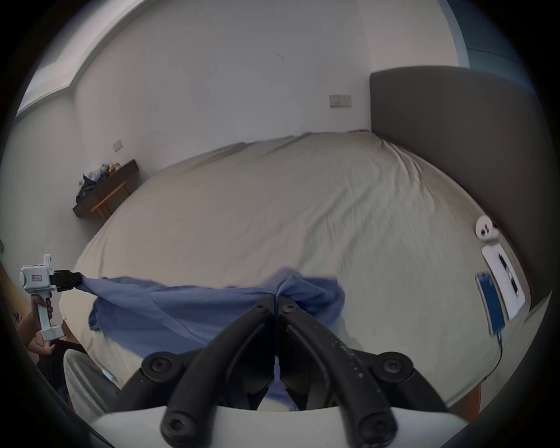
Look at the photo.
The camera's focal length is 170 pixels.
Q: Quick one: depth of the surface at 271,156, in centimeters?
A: 83.8 centimeters
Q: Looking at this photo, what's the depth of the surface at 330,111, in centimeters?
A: 104.2 centimeters
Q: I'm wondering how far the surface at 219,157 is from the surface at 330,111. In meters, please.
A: 0.902 meters
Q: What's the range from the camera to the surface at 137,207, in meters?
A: 0.722 meters
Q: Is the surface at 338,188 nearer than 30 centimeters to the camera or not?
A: no
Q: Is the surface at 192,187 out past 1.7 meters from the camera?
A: no
